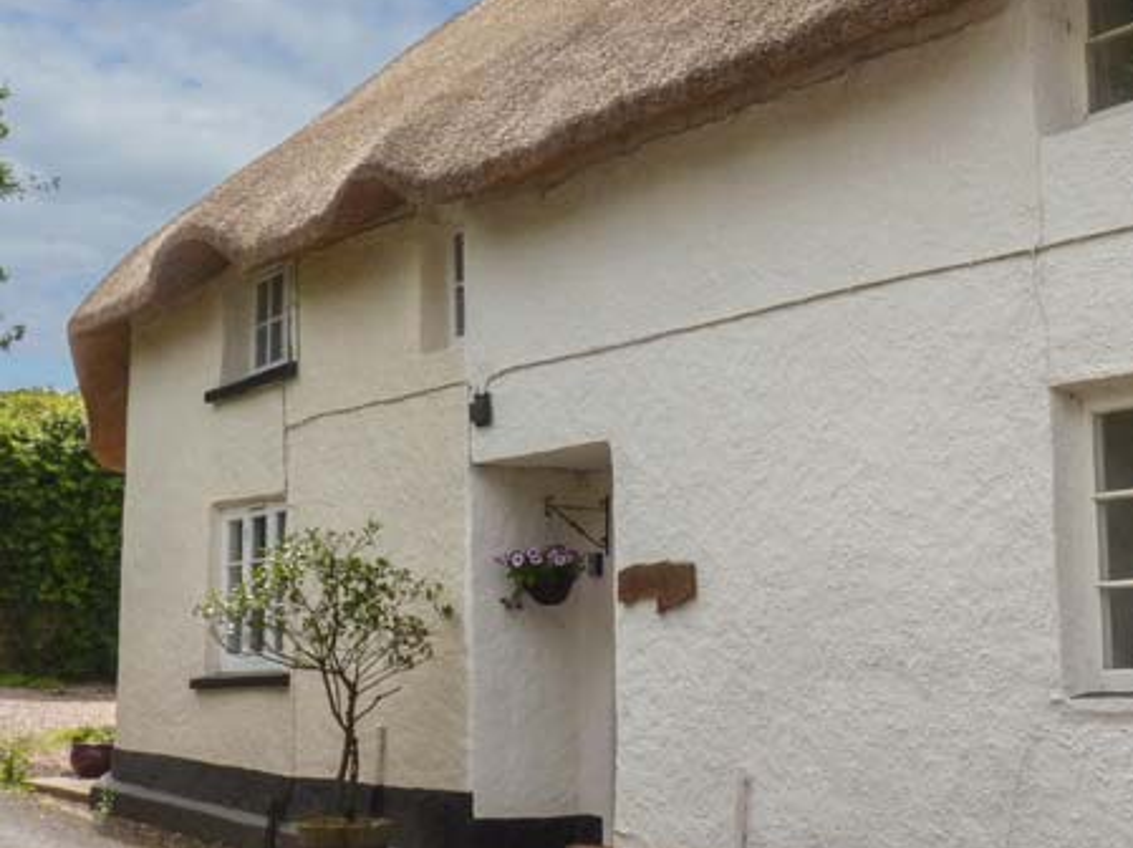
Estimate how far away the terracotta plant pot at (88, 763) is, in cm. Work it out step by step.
Endpoints: (68, 759), (112, 759)
Physical size: about 33.7 cm
Size in pixels = 112 - 68 = 44 px
Focal length: about 1940 px
Depth = focal length * physical size / size in pixels = 1940 * 33.7 / 44 = 1485.9 cm
